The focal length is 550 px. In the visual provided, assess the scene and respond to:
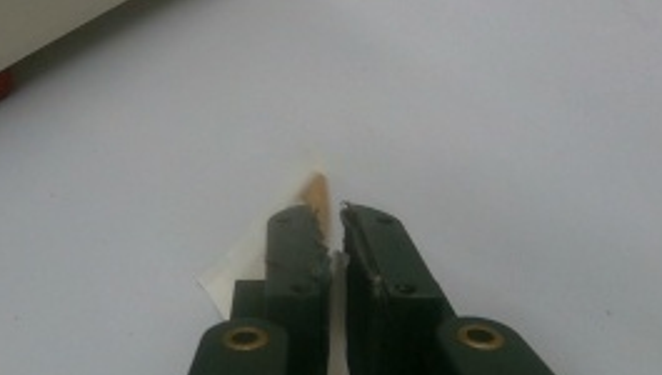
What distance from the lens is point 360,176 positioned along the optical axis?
0.18 meters

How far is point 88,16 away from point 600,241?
0.19 meters

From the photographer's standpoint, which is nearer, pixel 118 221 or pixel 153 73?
pixel 118 221

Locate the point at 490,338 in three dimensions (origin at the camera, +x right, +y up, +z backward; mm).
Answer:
(21, -20, -72)

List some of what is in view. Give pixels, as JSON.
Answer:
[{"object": "small paper packet", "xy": [318, 193]}]

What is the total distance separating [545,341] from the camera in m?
0.14

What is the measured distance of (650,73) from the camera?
0.21m

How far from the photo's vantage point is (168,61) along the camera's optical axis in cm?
20.9

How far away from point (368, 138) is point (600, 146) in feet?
0.25

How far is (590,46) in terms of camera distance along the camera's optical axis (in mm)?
221

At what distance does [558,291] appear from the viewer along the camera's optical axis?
0.15m

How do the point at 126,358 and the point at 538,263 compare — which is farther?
the point at 538,263

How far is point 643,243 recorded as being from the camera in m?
0.16

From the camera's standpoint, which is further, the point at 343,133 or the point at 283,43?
the point at 283,43

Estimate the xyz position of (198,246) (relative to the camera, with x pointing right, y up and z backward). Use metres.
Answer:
(-0.039, -0.017, -0.157)

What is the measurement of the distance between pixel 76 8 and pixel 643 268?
201 mm

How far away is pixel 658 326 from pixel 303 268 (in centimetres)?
11.2

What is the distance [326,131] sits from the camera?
188mm
